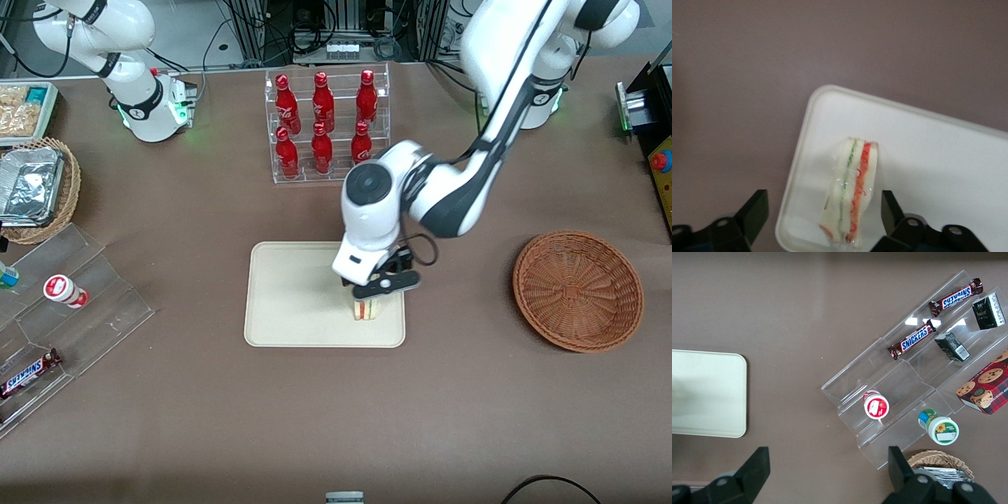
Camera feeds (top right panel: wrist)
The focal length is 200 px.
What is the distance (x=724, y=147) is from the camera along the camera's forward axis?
32.9cm

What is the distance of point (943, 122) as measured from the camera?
0.313m

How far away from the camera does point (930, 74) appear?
31.2 cm

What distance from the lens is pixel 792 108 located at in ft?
1.059

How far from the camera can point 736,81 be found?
0.325 m

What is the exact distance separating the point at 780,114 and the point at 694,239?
0.237m

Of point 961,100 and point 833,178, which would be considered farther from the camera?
point 961,100

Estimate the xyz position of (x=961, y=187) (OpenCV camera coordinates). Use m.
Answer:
(0.188, 0.092, 0.315)

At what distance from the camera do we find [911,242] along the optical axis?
0.089 m

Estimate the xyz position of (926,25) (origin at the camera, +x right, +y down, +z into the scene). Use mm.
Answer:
(131, -158, 310)

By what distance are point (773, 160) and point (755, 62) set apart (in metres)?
0.159

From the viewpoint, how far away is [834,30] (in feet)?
1.037

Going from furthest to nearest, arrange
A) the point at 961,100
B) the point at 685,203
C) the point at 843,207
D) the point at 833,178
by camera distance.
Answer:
the point at 685,203
the point at 961,100
the point at 833,178
the point at 843,207

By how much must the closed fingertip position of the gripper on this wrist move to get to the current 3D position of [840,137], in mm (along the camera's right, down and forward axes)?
(10, -39, 156)

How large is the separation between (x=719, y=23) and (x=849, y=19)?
0.209m

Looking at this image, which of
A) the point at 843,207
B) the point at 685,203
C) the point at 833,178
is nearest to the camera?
the point at 843,207

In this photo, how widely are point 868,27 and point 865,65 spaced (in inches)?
2.34

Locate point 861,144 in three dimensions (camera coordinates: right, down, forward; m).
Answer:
(0.030, 0.024, 0.312)

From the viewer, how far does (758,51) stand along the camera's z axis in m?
0.322

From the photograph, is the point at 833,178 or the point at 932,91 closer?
the point at 833,178

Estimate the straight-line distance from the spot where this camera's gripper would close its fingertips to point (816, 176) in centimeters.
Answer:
16.3

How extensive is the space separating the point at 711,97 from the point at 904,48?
31.6cm

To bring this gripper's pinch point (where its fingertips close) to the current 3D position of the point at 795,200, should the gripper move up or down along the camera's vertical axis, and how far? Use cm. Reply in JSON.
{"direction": "down", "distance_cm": 6.2}

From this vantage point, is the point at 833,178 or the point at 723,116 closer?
the point at 833,178

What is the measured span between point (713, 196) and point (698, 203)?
0.029 metres

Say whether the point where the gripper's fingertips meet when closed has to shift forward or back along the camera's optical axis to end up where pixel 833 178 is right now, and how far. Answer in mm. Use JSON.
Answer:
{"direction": "forward", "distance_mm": 120}

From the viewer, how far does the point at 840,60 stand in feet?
1.040
